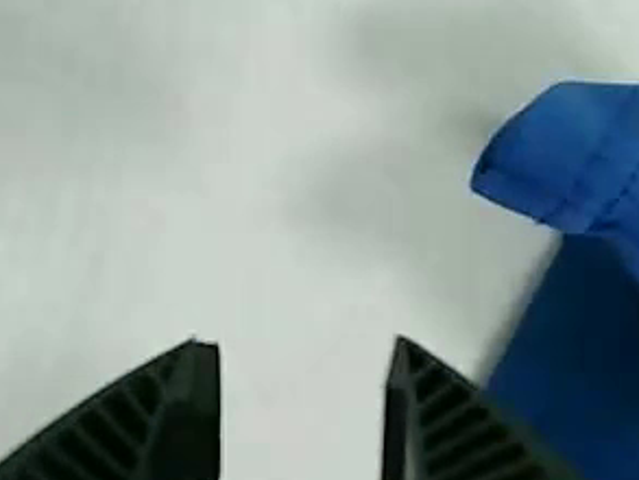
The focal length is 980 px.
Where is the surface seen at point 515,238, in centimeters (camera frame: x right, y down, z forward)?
(3.5, 0.0, 17.7)

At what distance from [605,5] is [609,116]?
0.02m

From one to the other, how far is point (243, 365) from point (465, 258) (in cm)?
4.4

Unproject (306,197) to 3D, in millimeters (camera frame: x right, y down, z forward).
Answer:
(-2, -7, 173)

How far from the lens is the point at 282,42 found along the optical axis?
0.17 m

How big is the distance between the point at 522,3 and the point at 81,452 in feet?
0.36

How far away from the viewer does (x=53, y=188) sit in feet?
0.55

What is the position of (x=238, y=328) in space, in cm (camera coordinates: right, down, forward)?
(-1.4, 1.6, 17.5)

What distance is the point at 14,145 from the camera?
16.8cm

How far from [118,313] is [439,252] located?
5.8cm

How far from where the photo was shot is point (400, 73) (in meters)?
0.17

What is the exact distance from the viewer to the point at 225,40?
16.9 cm

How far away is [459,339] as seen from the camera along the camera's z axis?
179mm

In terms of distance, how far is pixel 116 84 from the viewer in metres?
0.17

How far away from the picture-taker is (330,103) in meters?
0.17

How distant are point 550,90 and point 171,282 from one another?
0.07 metres

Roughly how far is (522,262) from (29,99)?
9.1cm

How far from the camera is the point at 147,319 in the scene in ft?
0.57
